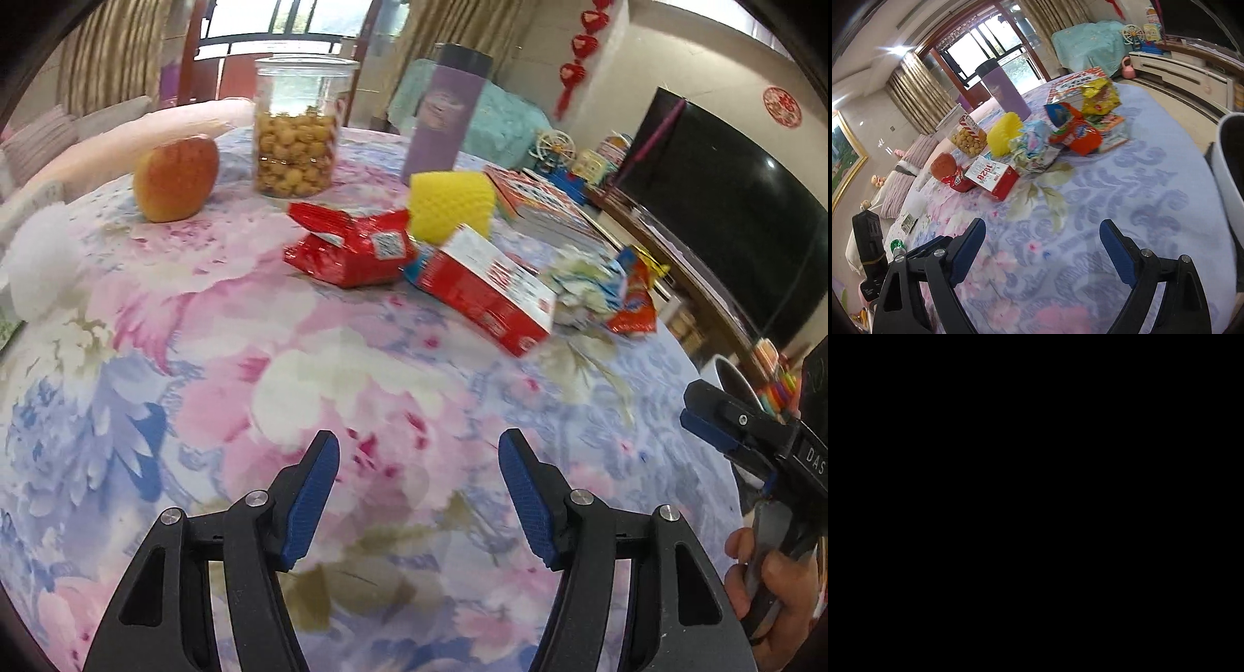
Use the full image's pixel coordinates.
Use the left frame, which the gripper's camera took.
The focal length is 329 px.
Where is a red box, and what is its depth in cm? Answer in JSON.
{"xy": [482, 290], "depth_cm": 21.4}
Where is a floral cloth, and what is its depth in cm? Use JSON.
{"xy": [217, 362], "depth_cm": 16.1}
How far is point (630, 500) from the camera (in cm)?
17.2
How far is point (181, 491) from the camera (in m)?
0.113
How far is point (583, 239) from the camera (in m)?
0.394
